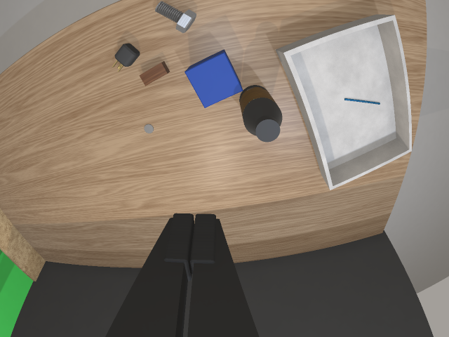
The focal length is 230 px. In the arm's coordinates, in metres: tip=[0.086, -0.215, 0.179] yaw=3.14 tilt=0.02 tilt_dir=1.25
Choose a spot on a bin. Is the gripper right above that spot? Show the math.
Bin: pixel (356, 77)
Going straight down, the gripper lands at: (215, 82)
Gap right in the picture ≈ 0.245 m
Gap up in the picture ≈ 0.017 m
Picture right, in the arm's axes = (cos(yaw), sin(yaw)) = (cos(3.14), sin(3.14)) = (-1.000, 0.002)
Picture up, in the arm's axes = (-sin(yaw), cos(yaw)) = (-0.002, -1.000)
Move = gap right × picture right + gap up × picture up = 0.245 × (-1.000, 0.002) + 0.017 × (-0.002, -1.000) = (-0.245, -0.017) m
New position = tip + move = (0.086, -0.215) + (-0.245, -0.017) = (-0.159, -0.232) m
Length of the move = √((-0.245)² + (-0.017)²) = 0.246 m
Lined up (within 0.02 m)? 0.246 ≥ 0.02, so no
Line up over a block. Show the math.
Block: pixel (214, 78)
Going straight down, the gripper lands at: (215, 82)
Gap right in the picture ≈ -0.002 m
Gap up in the picture ≈ 0.005 m
Picture right, in the arm's axes = (cos(yaw), sin(yaw)) = (cos(3.14), sin(3.14)) = (-1.000, 0.002)
Picture up, in the arm's axes = (-sin(yaw), cos(yaw)) = (-0.002, -1.000)
Move = gap right × picture right + gap up × picture up = -0.002 × (-1.000, 0.002) + 0.005 × (-0.002, -1.000) = (0.002, -0.005) m
New position = tip + move = (0.086, -0.215) + (0.002, -0.005) = (0.088, -0.220) m
Length of the move = √(0.002² + (-0.005)²) = 0.005 m
Already lined up (within 0.02 m)? 0.005 < 0.02, so yes
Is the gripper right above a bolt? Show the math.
Bolt: pixel (177, 16)
Going straight down, the gripper lands at: (215, 82)
Gap right in the picture ≈ -0.056 m
Gap up in the picture ≈ 0.096 m
Picture right, in the arm's axes = (cos(yaw), sin(yaw)) = (cos(3.14), sin(3.14)) = (-1.000, 0.002)
Picture up, in the arm's axes = (-sin(yaw), cos(yaw)) = (-0.002, -1.000)
Move = gap right × picture right + gap up × picture up = -0.056 × (-1.000, 0.002) + 0.096 × (-0.002, -1.000) = (0.056, -0.096) m
New position = tip + move = (0.086, -0.215) + (0.056, -0.096) = (0.142, -0.311) m
Length of the move = √(0.056² + (-0.096)²) = 0.111 m
Lined up (within 0.02 m)? 0.111 ≥ 0.02, so no
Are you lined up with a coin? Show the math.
Coin: pixel (149, 128)
Going straight down, the gripper lands at: (215, 82)
Gap right in the picture ≈ -0.125 m
Gap up in the picture ≈ -0.094 m
Picture right, in the arm's axes = (cos(yaw), sin(yaw)) = (cos(3.14), sin(3.14)) = (-1.000, 0.002)
Picture up, in the arm's axes = (-sin(yaw), cos(yaw)) = (-0.002, -1.000)
Move = gap right × picture right + gap up × picture up = -0.125 × (-1.000, 0.002) + (-0.094) × (-0.002, -1.000) = (0.125, 0.094) m
New position = tip + move = (0.086, -0.215) + (0.125, 0.094) = (0.211, -0.121) m
Length of the move = √(0.125² + 0.094²) = 0.156 m
Lined up (within 0.02 m)? 0.156 ≥ 0.02, so no
